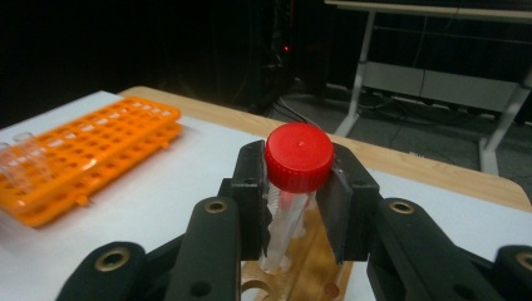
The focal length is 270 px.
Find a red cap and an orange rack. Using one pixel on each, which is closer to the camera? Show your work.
Red cap: pixel (300, 151), depth: about 8.7 cm
Orange rack: pixel (94, 147), depth: about 35.2 cm
Depths: 8.7 < 35.2
Closer to the camera: red cap
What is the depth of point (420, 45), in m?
1.620
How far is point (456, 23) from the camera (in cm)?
149.8
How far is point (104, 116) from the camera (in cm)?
42.2
